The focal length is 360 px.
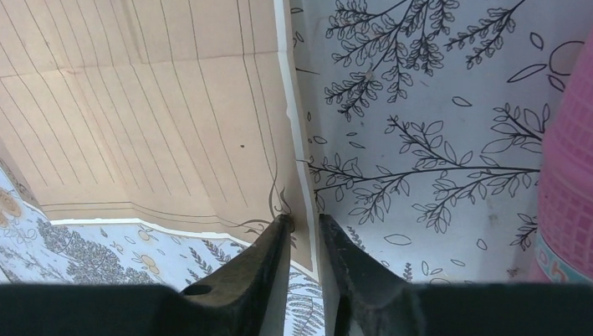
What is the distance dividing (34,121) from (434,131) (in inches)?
8.21

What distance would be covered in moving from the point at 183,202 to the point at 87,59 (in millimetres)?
79

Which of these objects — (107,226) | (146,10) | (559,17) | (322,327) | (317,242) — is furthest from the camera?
(107,226)

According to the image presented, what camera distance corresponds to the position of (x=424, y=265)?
0.468 feet

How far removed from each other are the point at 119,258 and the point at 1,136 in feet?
0.342

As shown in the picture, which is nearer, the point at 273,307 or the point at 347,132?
the point at 273,307

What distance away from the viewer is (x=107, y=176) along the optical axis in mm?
204

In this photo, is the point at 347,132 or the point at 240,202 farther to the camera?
the point at 240,202

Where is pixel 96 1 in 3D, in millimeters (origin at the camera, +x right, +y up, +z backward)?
(-79, 66, -146)

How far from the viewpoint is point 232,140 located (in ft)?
0.500

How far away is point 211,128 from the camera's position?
6.06 inches

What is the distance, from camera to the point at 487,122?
4.20 inches

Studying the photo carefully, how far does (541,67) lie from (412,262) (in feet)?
0.276

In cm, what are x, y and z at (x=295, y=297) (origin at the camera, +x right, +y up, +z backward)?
(0.0, -6.8, -18.9)

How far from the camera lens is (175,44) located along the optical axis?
0.140 meters

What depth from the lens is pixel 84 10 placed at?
0.495 feet

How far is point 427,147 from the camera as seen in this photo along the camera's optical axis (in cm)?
11.8

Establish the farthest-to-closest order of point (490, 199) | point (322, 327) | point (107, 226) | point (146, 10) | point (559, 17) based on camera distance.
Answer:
point (107, 226) > point (322, 327) > point (146, 10) > point (490, 199) > point (559, 17)

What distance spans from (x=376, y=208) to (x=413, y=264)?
1.16 inches

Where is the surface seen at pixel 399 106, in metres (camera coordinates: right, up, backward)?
(0.033, 0.020, -0.116)

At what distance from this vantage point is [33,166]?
22.7 cm

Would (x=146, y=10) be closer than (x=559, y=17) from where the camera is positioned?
No

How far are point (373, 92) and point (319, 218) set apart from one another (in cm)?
6.0
